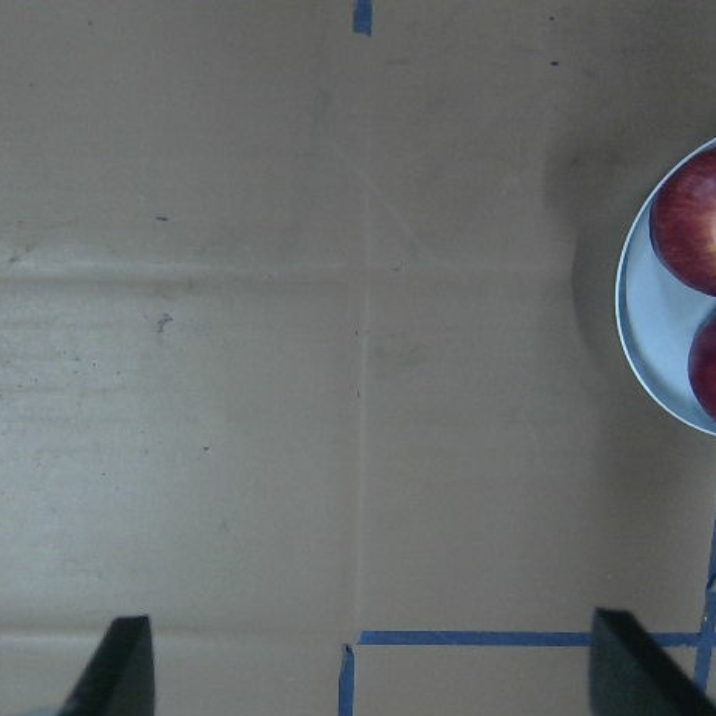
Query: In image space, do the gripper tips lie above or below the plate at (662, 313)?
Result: below
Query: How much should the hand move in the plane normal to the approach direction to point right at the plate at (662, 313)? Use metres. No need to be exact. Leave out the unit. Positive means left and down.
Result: (-0.19, -0.07)
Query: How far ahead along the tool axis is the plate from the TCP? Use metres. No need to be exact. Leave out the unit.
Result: 0.26
